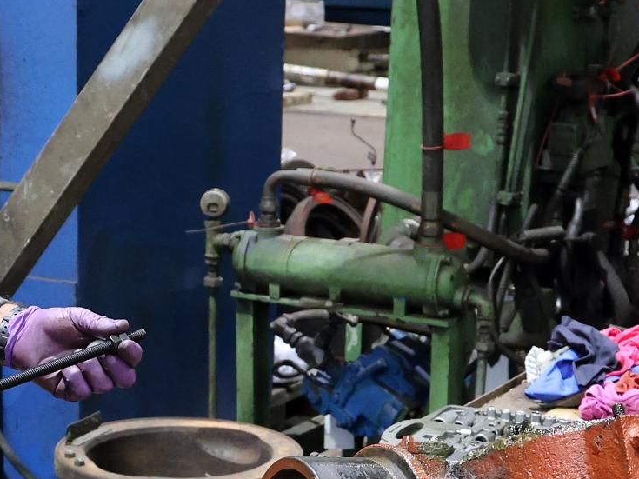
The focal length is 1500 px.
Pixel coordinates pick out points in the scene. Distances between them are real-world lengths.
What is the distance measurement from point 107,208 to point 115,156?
0.12m

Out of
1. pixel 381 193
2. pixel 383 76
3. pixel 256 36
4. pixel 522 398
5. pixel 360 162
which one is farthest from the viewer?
pixel 383 76

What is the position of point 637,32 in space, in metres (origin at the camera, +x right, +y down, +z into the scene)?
(0.89, -0.58, 4.33)

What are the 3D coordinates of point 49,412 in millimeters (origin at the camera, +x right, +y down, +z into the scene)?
(-626, 402, 3435)

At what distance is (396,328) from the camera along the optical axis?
3224 mm

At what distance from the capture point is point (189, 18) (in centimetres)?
268

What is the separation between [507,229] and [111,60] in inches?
56.0

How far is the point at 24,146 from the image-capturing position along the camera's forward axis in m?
3.39

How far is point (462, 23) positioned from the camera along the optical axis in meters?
3.73

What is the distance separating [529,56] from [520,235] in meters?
0.46

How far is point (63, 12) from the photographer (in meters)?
3.31

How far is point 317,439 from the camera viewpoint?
4.01m

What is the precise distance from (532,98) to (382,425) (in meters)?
0.95

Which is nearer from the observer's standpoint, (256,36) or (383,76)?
(256,36)

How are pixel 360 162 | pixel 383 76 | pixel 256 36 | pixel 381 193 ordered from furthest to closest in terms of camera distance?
pixel 383 76 → pixel 360 162 → pixel 256 36 → pixel 381 193

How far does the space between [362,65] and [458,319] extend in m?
5.31

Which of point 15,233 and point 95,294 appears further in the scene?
point 95,294

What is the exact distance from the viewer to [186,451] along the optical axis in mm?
2589

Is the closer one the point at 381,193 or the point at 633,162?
the point at 381,193

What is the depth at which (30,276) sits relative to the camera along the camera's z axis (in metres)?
3.38

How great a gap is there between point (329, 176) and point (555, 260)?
0.74 metres

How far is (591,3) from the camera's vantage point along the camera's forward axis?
395 centimetres

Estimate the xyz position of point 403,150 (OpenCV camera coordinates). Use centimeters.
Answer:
(21, -23, 387)
